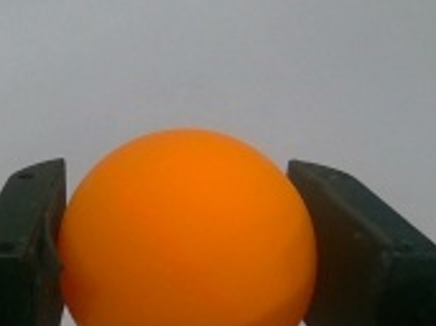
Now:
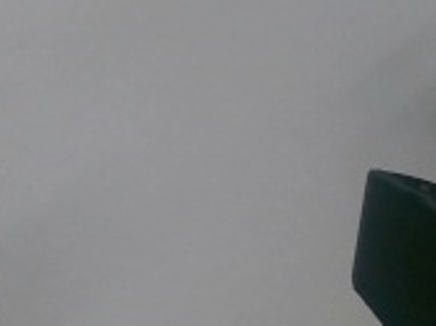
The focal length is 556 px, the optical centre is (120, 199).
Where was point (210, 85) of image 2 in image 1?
[404, 118]
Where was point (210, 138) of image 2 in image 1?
[401, 174]
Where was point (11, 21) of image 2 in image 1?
[217, 42]
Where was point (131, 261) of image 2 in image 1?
hidden
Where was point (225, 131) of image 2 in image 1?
[417, 167]
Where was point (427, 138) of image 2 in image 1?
out of view
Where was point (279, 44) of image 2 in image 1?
out of view
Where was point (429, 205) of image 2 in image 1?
on the gripper
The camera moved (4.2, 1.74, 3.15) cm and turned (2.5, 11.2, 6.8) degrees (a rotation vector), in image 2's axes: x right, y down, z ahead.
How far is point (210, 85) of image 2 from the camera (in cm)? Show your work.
Match in image 1: (404, 118)
Lens distortion: small
With the camera's turn undone = (404, 118) rotated by (-2.5, -11.2, -6.8) degrees = (268, 123)
Disparity in x = 268 - 210 = 58 px
Pixels from centre = 268 - 120 = 148 px
Depth = (focal length · move right - pixels from centre · move ahead) / disparity = (556 · 4.2 - 148 · 3.15) / 58 = (2335.2 - 466.2) / 58 = 1869 / 58 = 32.2 cm
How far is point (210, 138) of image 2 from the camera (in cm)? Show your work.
Match in image 1: (401, 174)
Lens distortion: small
With the camera's turn undone = (401, 174) rotated by (-2.5, -11.2, -6.8) degrees = (272, 175)
Disparity in x = 272 - 210 = 62 px
Pixels from centre = 272 - 120 = 152 px
Depth = (focal length · move right - pixels from centre · move ahead) / disparity = (556 · 4.2 - 152 · 3.15) / 62 = (2335.2 - 478.8) / 62 = 1856.4 / 62 = 29.9 cm
